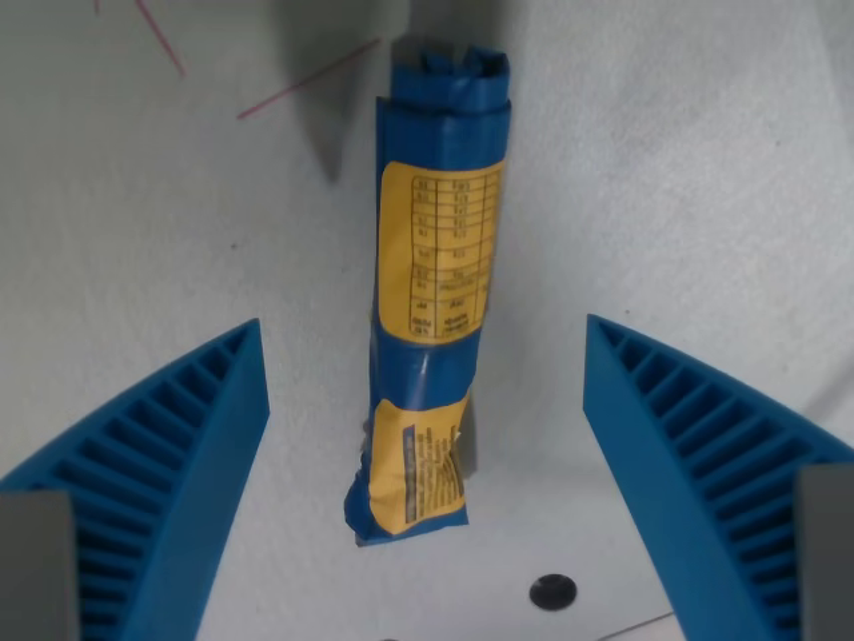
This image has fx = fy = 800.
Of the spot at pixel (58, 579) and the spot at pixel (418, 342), the spot at pixel (58, 579) is higher.
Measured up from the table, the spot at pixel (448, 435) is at 3.1 centimeters.
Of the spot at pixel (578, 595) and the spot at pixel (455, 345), the spot at pixel (455, 345) is higher.
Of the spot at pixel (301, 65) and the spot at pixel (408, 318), the spot at pixel (301, 65) is lower.
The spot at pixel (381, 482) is 3.0 centimeters above the table.
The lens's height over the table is 23.2 centimeters.
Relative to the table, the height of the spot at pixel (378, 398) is 2.6 centimeters.
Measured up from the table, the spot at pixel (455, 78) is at 3.2 centimeters.
